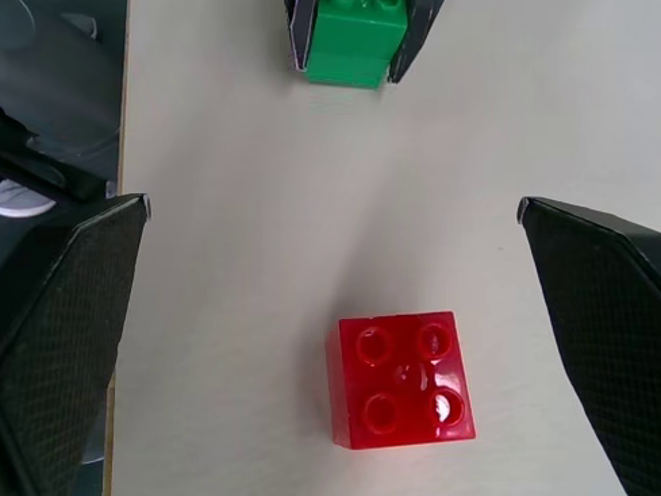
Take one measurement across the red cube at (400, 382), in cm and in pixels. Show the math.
True size ≈ 3.0 cm
Opposite edges: (395, 316), (405, 445)
Size in pixels = √((405 − 395)² + (445 − 316)²) = 129 px
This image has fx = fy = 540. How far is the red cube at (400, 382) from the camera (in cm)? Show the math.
Depth = focal length × true size / size in pixels = 540 × 3.0 / 129 = 12.6 cm
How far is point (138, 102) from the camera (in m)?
0.194
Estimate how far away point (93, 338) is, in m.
0.073
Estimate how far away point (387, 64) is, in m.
0.187
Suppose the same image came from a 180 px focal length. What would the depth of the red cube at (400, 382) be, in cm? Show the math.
Depth = focal length × true size / size in pixels = 180 × 3.0 / 129 = 4.2 cm
